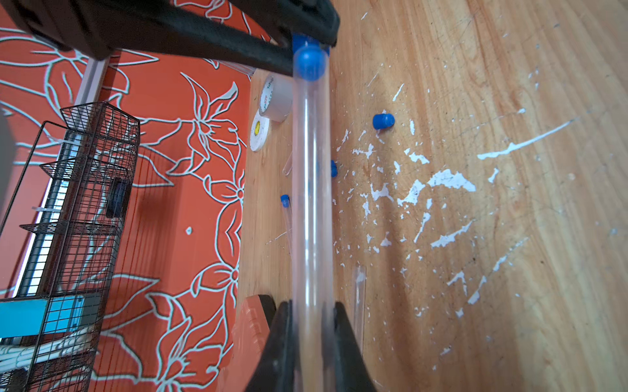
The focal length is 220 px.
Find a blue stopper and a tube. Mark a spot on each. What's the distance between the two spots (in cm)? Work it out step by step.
Blue stopper: pixel (382, 120), depth: about 23.7 cm
Tube: pixel (312, 335), depth: about 7.0 cm
Offset across the image: about 13.4 cm
Depth offset = 23.7 - 7.0 = 16.7 cm
Distance = sqrt(offset across the image^2 + depth offset^2) = sqrt(13.4^2 + 16.7^2) = 21.4 cm
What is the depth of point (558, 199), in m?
0.133
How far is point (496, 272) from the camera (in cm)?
15.2
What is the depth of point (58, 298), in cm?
34.4
